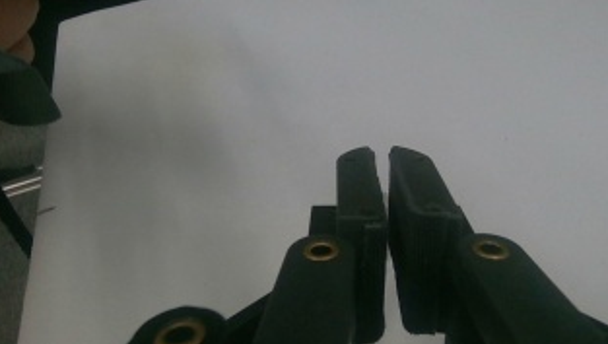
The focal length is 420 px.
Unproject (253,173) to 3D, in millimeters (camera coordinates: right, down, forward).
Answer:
(-26, 1, 227)

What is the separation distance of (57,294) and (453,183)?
189 millimetres

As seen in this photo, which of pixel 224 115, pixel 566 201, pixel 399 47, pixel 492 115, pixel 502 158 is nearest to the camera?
pixel 566 201

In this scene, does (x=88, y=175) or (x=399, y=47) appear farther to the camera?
(x=399, y=47)

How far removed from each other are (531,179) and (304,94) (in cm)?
14.0

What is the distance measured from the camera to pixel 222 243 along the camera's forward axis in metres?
0.201

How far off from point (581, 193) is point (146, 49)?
29.6cm

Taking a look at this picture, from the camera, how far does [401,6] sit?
32.3 centimetres

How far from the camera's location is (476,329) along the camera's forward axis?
0.061 metres

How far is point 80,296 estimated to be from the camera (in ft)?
0.631

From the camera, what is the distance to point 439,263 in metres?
0.074

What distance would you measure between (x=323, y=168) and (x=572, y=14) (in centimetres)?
23.0

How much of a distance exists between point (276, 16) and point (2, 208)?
0.268 m

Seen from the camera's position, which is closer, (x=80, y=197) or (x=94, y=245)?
(x=94, y=245)

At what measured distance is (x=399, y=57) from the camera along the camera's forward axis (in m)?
0.281

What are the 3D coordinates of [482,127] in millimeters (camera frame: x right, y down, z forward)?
(101, -25, 230)

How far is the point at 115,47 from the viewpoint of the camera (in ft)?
1.062

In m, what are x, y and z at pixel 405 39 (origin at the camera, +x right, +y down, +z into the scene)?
(0.072, -0.094, 0.292)

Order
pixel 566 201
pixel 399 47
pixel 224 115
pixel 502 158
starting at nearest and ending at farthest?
pixel 566 201
pixel 502 158
pixel 224 115
pixel 399 47

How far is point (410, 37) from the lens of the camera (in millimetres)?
294

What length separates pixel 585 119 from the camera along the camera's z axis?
0.737 feet

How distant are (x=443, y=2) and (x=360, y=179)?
0.288 m

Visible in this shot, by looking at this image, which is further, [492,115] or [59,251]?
[492,115]
